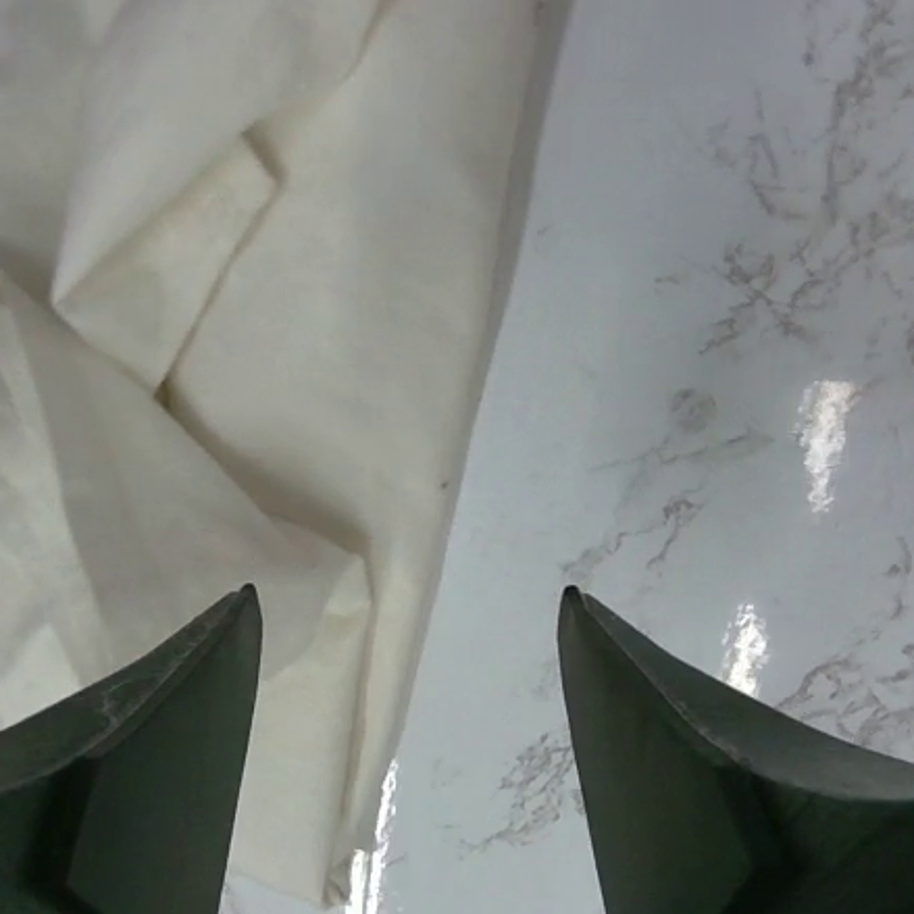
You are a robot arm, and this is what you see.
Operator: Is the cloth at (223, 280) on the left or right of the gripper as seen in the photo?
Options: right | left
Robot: left
